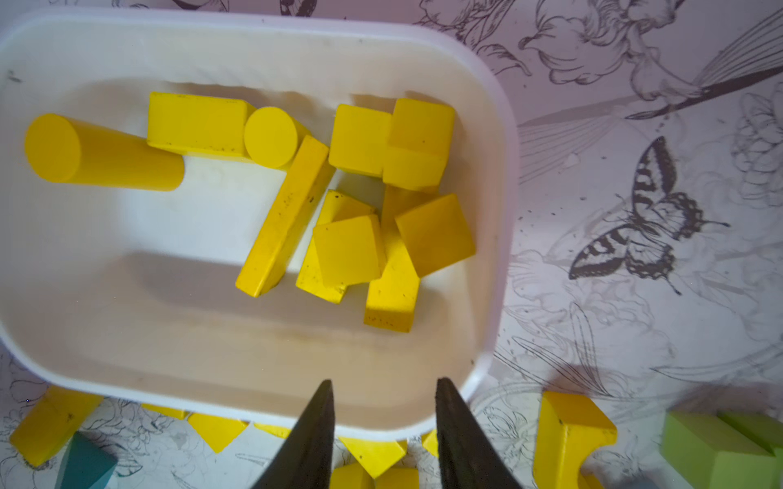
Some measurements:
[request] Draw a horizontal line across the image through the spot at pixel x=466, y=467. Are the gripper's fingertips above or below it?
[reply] above
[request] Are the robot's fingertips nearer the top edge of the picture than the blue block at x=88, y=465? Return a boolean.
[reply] true
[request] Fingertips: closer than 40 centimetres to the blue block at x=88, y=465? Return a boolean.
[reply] true
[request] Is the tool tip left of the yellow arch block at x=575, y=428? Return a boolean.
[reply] true
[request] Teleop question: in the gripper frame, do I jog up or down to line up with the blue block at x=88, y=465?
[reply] down
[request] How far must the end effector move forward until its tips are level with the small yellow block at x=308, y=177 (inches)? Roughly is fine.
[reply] around 3 inches
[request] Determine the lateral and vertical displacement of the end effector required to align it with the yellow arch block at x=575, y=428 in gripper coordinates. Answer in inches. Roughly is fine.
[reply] right by 4 inches and down by 3 inches
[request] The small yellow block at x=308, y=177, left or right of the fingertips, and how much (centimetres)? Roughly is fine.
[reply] left by 4 centimetres
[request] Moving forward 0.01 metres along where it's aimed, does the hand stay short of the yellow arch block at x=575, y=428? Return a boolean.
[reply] true
